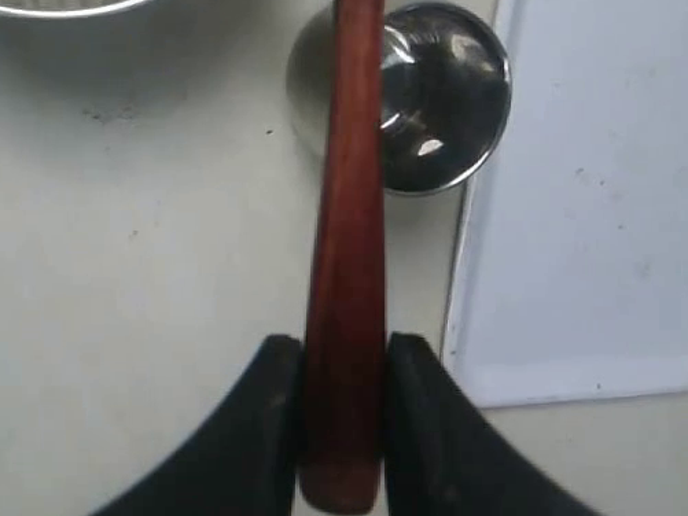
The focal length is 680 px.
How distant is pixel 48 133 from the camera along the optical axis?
26.7 centimetres

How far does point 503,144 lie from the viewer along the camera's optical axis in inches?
12.85

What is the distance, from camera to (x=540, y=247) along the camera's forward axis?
0.354m

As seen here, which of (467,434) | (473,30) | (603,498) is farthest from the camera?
(603,498)

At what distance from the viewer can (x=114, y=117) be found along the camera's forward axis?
27.2 centimetres

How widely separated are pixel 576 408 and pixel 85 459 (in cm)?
26.7

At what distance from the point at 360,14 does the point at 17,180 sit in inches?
8.39

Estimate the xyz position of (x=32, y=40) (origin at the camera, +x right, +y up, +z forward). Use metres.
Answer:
(-0.118, 0.082, 0.253)

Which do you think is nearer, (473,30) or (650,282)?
(473,30)

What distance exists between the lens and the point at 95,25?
0.257 meters

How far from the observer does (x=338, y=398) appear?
0.107m

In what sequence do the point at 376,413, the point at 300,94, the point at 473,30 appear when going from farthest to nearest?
the point at 300,94 > the point at 473,30 > the point at 376,413

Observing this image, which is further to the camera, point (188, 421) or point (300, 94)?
point (188, 421)

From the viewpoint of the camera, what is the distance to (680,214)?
1.223 feet

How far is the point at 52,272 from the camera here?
288mm

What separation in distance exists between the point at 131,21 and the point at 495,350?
0.799ft

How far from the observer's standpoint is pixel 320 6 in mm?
279

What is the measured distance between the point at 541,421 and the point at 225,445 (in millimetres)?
350

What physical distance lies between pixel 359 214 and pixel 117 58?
0.197 meters

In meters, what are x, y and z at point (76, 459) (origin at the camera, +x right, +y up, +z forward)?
(-0.123, -0.092, 0.323)

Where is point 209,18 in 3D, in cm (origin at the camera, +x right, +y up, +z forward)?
(-5.4, 9.7, 26.8)

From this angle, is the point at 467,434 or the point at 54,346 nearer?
the point at 467,434

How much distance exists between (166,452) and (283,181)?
143 millimetres
